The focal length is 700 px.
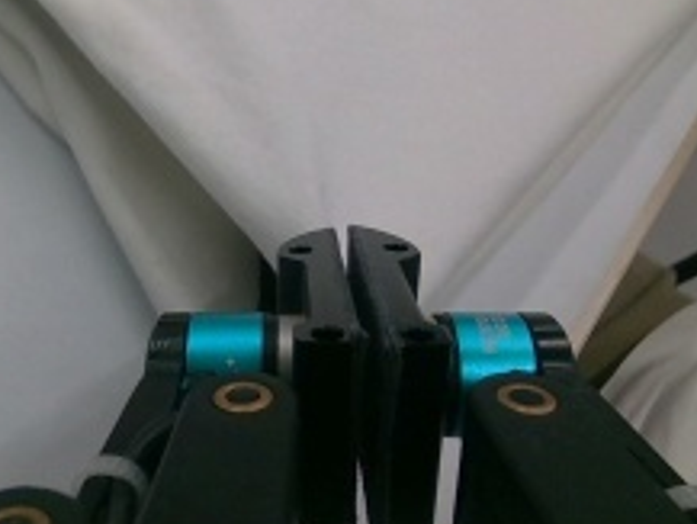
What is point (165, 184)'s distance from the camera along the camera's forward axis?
13.2 cm

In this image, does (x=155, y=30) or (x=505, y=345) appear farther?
(x=155, y=30)

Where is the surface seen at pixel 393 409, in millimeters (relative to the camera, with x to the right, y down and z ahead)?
(5, 17, 82)

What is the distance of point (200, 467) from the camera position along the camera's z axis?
0.203 ft

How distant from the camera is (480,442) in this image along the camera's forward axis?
0.242ft

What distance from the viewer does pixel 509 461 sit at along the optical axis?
0.067 m

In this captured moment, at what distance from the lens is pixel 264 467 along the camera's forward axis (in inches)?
2.47

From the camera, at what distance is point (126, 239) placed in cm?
11.7

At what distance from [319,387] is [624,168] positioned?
0.175 m

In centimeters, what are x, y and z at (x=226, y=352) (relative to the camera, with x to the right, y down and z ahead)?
(-1.5, 1.1, 8.4)

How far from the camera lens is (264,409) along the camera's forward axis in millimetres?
71

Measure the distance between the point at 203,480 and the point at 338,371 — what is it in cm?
2.5

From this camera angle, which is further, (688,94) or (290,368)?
(688,94)

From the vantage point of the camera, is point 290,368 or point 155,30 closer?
point 290,368

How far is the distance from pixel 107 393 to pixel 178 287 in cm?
2.2

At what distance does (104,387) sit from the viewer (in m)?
0.115

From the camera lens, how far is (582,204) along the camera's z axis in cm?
20.9

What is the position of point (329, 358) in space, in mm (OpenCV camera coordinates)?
(-2, 11, 81)

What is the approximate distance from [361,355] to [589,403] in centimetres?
2.6

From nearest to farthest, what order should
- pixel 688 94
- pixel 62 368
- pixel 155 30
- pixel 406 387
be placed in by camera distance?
pixel 406 387 → pixel 62 368 → pixel 155 30 → pixel 688 94

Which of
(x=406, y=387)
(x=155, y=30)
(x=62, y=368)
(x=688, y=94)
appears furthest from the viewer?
(x=688, y=94)

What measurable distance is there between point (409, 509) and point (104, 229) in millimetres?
73

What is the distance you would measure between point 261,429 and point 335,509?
2.4 centimetres
